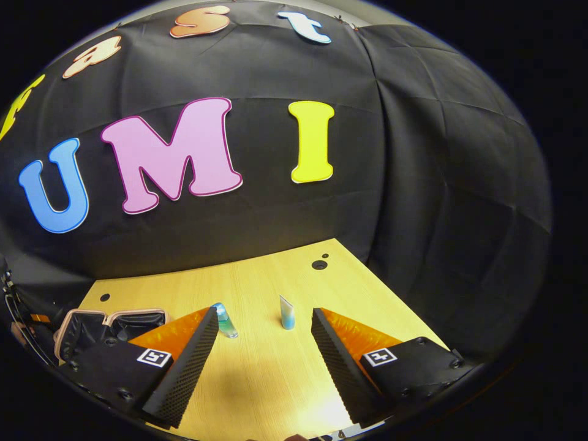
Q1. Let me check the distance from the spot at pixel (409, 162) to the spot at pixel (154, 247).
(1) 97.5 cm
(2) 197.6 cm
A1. (1)

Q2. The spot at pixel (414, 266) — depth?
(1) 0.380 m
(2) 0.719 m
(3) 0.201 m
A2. (2)

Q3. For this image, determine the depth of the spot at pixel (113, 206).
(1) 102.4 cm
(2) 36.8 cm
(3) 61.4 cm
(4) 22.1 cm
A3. (2)

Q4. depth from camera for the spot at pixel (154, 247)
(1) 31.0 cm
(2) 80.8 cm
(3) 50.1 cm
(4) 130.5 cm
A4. (3)

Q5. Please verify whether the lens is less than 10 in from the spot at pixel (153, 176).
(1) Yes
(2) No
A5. (2)

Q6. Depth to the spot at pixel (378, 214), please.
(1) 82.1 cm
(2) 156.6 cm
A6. (1)

